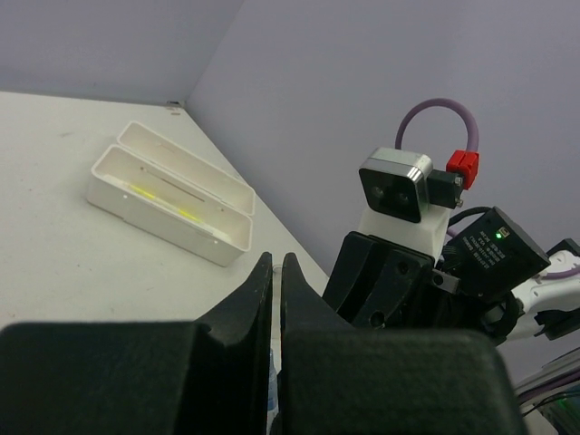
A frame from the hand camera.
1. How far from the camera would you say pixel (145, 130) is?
25.8 inches
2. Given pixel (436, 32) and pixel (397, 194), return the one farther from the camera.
pixel (436, 32)
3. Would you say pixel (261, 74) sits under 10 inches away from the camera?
no
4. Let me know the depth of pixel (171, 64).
33.4 inches
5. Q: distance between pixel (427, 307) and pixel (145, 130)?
23.8 inches
